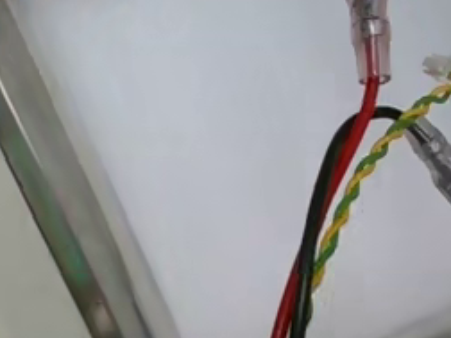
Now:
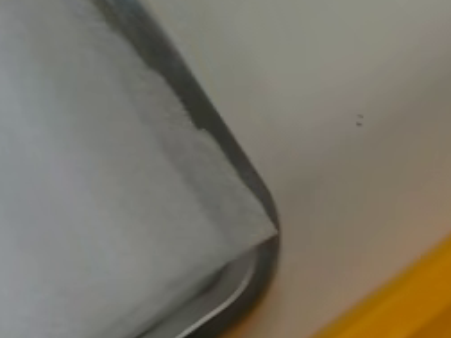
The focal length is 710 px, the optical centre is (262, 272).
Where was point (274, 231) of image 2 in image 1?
out of view
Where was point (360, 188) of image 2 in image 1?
out of view
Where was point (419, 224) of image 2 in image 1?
out of view
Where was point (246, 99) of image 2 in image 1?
out of view
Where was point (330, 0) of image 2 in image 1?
out of view
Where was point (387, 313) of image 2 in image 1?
out of view
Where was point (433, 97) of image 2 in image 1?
out of view
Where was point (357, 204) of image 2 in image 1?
out of view
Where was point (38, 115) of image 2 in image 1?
out of view
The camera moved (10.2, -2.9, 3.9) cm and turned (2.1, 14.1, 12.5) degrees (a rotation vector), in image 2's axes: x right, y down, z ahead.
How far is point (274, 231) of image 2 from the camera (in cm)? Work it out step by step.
Match in image 1: out of view, so can't triangulate
Depth by eye ≈ 25.9 cm
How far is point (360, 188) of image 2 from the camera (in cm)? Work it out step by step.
Match in image 1: out of view, so can't triangulate
Depth by eye ≈ 30.5 cm
